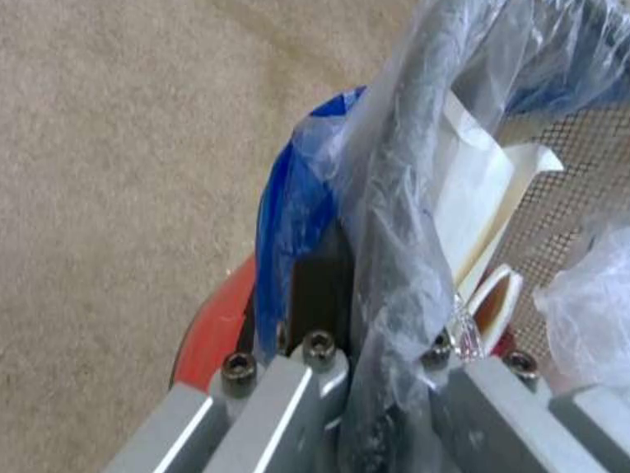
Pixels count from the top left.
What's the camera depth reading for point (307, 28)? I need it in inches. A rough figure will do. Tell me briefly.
Close to 30 inches.
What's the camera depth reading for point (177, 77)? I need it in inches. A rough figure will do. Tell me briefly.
Close to 23 inches.
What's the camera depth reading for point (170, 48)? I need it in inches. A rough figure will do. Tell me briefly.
Close to 23 inches.
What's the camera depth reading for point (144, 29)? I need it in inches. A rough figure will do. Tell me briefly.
Close to 23 inches.
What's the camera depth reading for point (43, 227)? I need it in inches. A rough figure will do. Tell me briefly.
Close to 17 inches.
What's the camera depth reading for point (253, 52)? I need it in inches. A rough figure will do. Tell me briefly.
Close to 27 inches.
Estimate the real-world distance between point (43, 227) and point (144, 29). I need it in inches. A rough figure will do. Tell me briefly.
Approximately 11 inches.
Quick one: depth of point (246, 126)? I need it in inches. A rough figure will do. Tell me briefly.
24 inches.
